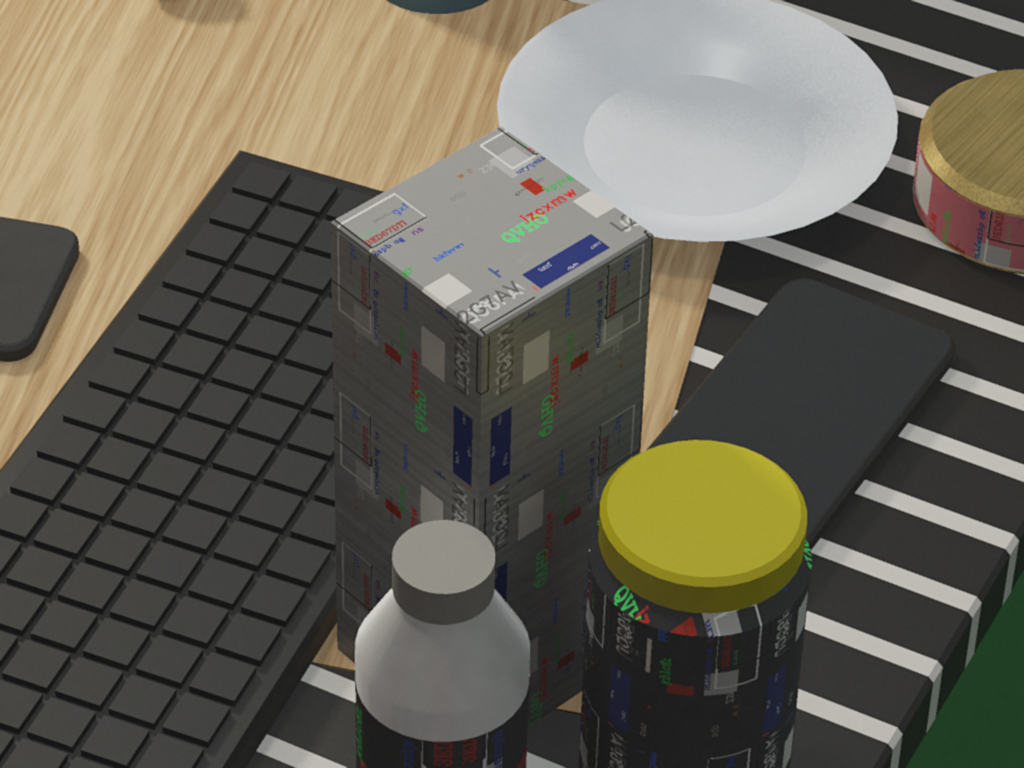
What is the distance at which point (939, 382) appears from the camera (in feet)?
4.438

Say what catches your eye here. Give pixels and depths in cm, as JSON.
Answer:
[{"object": "jar", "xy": [695, 612], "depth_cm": 110.6}, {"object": "plate", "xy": [704, 113], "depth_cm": 145.3}]

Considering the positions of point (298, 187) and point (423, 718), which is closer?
point (423, 718)

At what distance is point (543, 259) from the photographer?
3.652ft

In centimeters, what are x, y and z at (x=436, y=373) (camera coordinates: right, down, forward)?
(-2.2, -0.3, 111.9)

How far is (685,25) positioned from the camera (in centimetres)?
147.7

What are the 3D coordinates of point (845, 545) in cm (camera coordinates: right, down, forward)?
(11.3, 5.5, 129.2)

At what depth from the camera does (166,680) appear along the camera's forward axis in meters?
1.218

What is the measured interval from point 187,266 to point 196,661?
191mm

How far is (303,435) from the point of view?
51.19 inches

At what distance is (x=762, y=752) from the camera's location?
1.155 m

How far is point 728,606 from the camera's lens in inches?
43.53

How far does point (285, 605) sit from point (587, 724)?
0.410ft

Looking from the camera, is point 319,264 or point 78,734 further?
point 319,264

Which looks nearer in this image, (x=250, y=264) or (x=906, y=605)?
(x=906, y=605)

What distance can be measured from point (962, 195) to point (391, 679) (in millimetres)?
365

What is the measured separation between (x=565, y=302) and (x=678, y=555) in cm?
8.1

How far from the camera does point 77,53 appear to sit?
1.479 m
